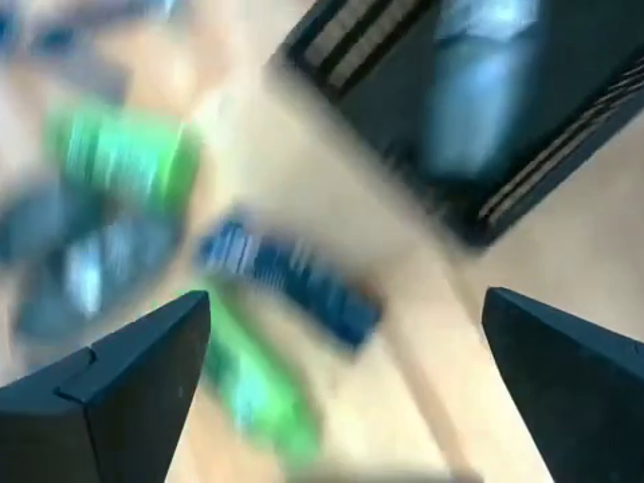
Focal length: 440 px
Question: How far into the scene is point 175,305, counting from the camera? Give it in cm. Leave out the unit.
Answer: 9.4

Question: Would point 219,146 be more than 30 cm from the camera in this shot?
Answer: No

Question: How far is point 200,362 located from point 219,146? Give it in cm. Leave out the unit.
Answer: 16.8

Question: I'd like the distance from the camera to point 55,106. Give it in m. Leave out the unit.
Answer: 0.276

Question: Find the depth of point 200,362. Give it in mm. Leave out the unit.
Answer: 98

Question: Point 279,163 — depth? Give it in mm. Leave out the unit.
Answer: 232

